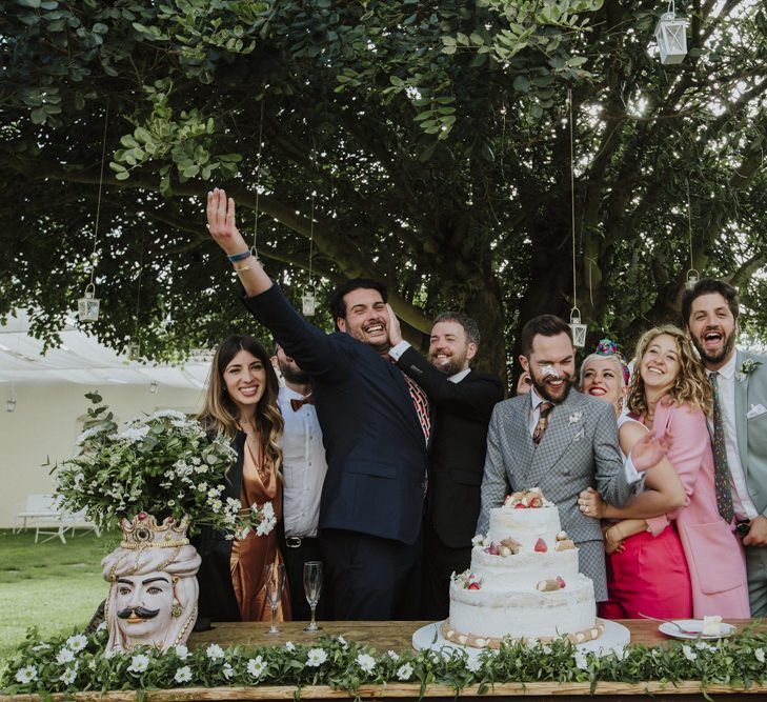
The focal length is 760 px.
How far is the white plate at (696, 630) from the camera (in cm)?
278.3
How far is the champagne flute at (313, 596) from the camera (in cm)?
297.5
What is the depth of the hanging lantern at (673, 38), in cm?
392.6
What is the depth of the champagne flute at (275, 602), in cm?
305.7
